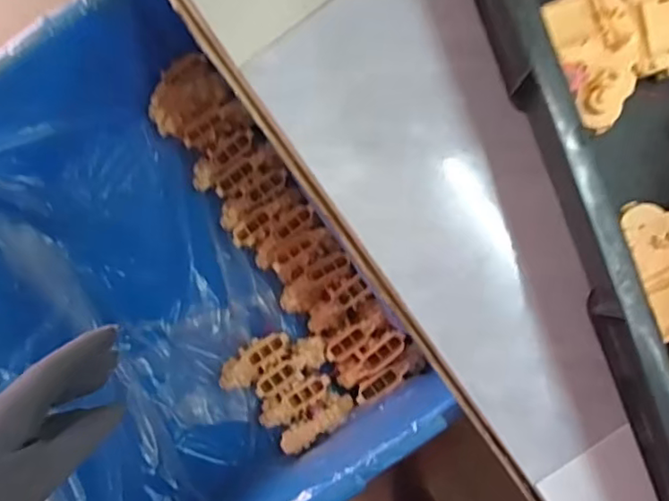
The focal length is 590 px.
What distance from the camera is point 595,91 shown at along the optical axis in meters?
0.428

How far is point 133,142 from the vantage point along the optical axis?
75.6 cm

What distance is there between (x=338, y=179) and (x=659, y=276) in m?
0.240

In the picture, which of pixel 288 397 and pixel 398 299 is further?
pixel 288 397

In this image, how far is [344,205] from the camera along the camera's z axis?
1.547 feet

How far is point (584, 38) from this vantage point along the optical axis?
1.420 ft

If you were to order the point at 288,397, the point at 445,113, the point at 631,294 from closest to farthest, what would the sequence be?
1. the point at 631,294
2. the point at 445,113
3. the point at 288,397

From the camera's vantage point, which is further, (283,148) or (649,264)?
(283,148)

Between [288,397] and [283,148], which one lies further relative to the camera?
[288,397]

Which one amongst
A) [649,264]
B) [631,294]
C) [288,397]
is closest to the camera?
[631,294]

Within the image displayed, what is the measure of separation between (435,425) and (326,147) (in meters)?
0.262

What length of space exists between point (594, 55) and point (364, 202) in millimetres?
191

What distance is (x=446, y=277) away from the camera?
0.468m

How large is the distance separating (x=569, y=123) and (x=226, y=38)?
267mm

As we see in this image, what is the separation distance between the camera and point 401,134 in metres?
0.472

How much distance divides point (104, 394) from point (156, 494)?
11.8 cm

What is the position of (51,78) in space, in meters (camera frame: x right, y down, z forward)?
(-0.301, -0.181, 0.623)

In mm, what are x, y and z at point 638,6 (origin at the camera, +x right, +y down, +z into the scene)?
(212, -170, 440)

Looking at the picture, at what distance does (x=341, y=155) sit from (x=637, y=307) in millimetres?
234

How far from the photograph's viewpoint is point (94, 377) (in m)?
0.384

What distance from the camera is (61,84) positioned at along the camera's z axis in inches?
25.17

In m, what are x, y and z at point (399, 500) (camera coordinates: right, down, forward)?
(0.111, 0.440, 1.017)

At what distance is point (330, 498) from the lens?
518 millimetres
